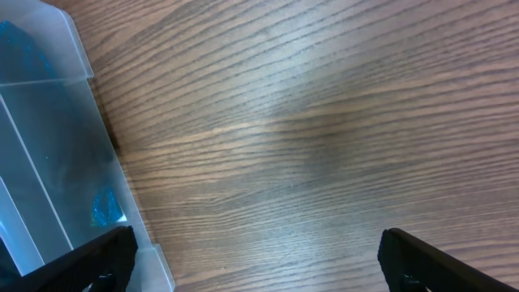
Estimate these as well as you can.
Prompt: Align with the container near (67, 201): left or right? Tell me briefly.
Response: Left!

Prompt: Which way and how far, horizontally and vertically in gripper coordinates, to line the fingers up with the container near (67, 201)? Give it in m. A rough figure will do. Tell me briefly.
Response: Move 0.17 m to the left and 0.07 m down.

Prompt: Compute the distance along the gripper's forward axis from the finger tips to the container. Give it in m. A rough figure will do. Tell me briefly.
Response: About 0.12 m.

